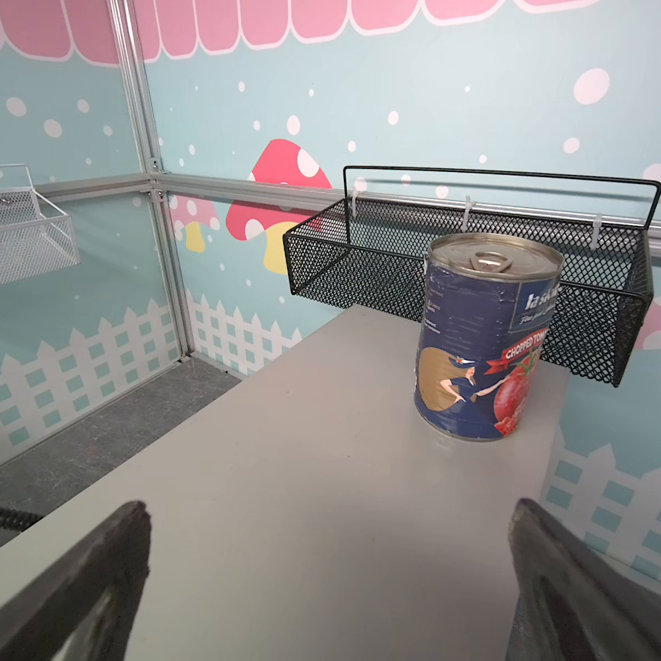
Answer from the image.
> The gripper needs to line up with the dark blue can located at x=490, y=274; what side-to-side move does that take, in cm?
Right: 8.6 centimetres.
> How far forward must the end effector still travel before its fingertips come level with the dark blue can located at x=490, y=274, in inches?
4.6 inches.
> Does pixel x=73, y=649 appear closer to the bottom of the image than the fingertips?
Yes.
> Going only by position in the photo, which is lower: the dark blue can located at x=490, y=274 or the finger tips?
The finger tips.
